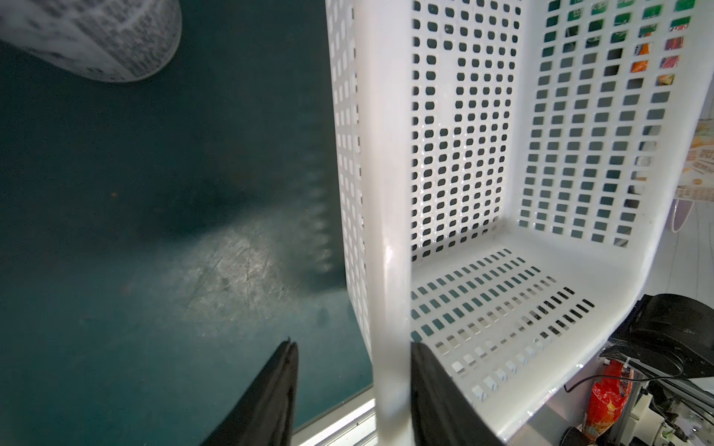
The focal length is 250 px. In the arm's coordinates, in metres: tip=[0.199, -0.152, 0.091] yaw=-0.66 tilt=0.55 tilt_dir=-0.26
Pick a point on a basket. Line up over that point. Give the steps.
Basket: at (517, 115)
Where the gripper would land: (354, 358)
Gap right in the image ≈ 0.211 m
Gap up in the image ≈ 0.097 m
Image right, in the arm's axes = (cos(yaw), sin(yaw)) = (cos(-0.66), sin(-0.66)) = (0.790, -0.613)
Image up, in the arm's axes = (-sin(yaw), cos(yaw)) = (0.613, 0.790)
Move = gap right × image right + gap up × image up = 0.211 × (0.790, -0.613) + 0.097 × (0.613, 0.790) = (0.226, -0.053) m
Goal = tip + move = (0.199, -0.152) + (0.226, -0.053) = (0.425, -0.205) m
Length of the move = √(0.226² + (-0.053)²) = 0.232 m
Lined up to begin with (within 0.02 m)? 0.232 ≥ 0.02, so no
